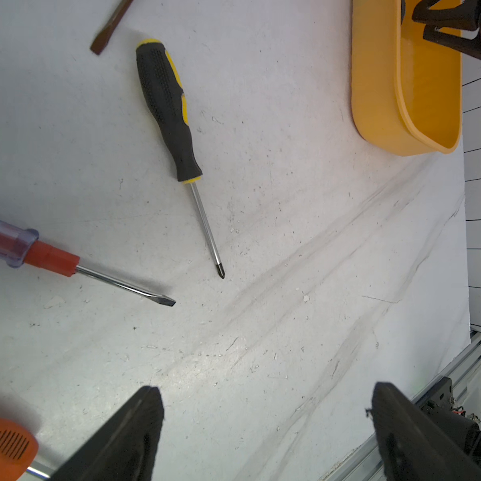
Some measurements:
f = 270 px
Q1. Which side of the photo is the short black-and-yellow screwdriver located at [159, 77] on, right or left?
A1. Left.

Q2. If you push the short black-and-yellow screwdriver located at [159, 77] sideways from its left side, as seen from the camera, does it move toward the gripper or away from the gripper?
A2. Toward the gripper.

